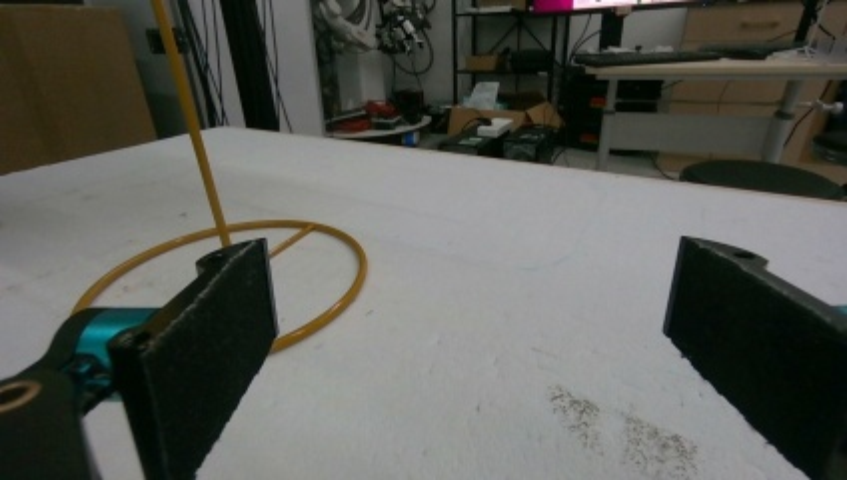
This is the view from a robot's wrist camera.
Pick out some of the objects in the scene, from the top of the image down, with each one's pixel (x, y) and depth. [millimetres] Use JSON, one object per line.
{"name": "wooden drawer cabinet", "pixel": [752, 21], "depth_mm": 1778}
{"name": "black metal shelf", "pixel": [520, 29], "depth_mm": 2879}
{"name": "brown cardboard box", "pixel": [488, 63], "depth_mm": 2706}
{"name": "brown cardboard box", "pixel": [70, 87], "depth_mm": 1217}
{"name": "brown cardboard box", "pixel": [524, 107], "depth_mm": 2434}
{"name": "white desk", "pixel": [366, 135], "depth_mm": 2513}
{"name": "white desk", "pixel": [764, 139], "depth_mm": 1563}
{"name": "black stool", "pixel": [764, 177], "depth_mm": 1016}
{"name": "white desk", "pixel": [506, 319], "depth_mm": 212}

